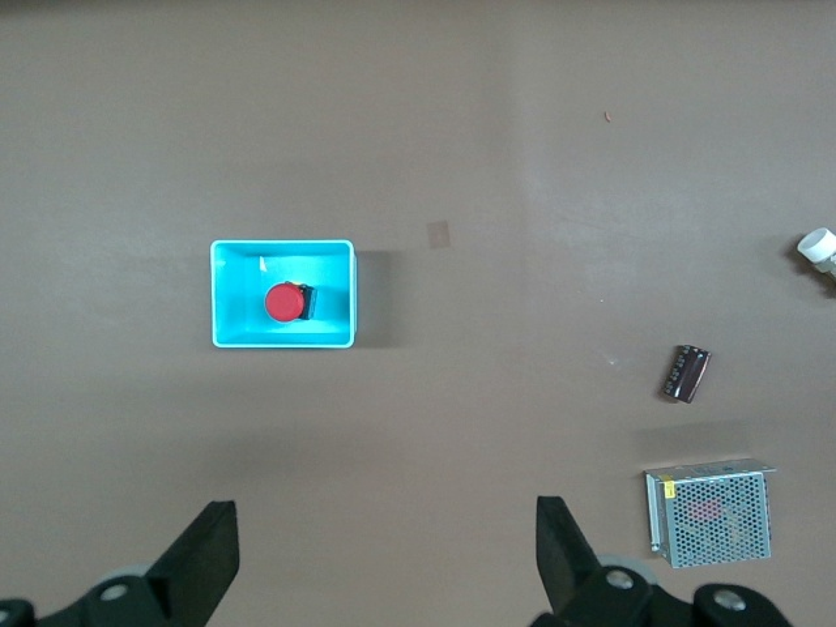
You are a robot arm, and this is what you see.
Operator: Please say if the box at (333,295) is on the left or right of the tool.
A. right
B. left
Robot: B
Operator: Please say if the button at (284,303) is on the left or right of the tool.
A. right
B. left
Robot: B
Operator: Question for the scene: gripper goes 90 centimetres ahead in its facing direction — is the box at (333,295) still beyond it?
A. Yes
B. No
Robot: B
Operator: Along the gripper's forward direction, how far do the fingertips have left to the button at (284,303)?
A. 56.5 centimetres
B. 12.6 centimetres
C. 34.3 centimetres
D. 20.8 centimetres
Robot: C
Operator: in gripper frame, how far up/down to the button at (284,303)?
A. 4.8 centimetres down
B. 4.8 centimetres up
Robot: B
